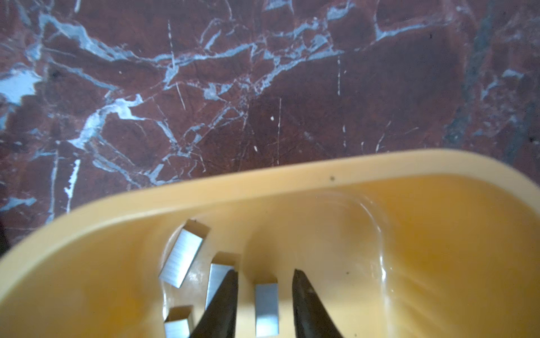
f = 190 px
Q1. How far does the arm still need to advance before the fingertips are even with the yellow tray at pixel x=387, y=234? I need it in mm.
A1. 20

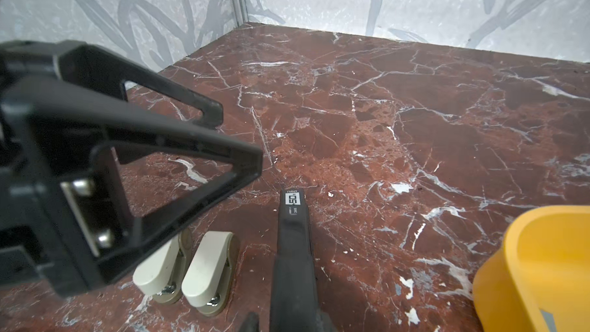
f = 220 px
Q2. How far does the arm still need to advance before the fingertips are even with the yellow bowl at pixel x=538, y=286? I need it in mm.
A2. 60

